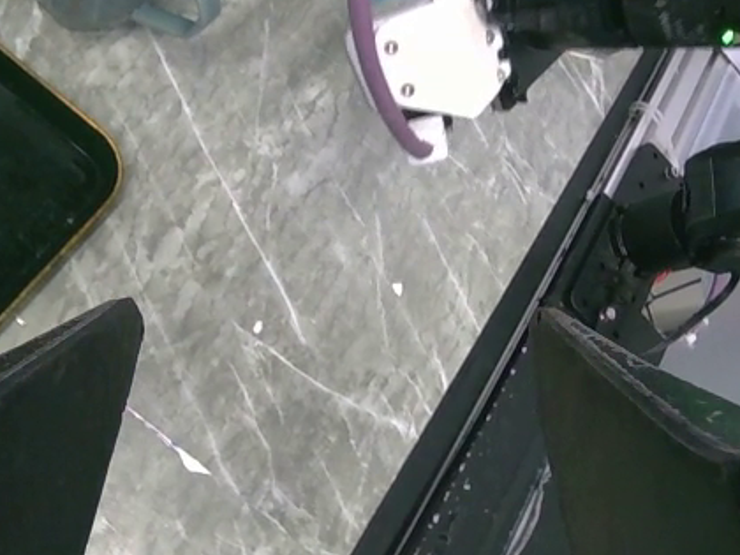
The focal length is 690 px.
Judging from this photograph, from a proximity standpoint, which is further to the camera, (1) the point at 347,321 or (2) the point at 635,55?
(2) the point at 635,55

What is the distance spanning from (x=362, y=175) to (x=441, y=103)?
0.197 meters

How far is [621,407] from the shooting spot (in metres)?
0.098

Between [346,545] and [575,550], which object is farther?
[346,545]

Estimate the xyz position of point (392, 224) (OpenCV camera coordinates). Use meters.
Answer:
(0.016, -0.038, 0.492)

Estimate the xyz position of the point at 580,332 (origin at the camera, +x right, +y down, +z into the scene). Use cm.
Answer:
(3.8, 1.0, 12.5)

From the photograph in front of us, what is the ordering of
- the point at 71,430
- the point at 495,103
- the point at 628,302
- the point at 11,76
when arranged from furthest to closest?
the point at 628,302 → the point at 11,76 → the point at 495,103 → the point at 71,430

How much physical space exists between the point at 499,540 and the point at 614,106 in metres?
0.399

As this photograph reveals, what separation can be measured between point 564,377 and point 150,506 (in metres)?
0.319

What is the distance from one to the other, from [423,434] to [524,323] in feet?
0.408

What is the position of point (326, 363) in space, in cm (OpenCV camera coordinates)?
(-2.8, 5.5, 44.8)

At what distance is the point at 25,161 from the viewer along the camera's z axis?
14.81 inches

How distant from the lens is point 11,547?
3.87 inches

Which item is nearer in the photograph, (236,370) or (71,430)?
(71,430)

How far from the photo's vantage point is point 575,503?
0.390ft

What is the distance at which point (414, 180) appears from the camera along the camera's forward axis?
20.04 inches

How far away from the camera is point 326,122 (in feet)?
1.576

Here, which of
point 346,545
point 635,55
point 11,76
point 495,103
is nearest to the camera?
point 495,103

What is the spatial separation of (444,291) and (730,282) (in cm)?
24.5

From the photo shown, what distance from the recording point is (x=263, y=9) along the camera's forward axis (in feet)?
1.548

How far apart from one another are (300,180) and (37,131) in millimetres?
163

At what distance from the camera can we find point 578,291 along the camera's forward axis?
558 millimetres

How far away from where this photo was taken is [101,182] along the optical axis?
391mm
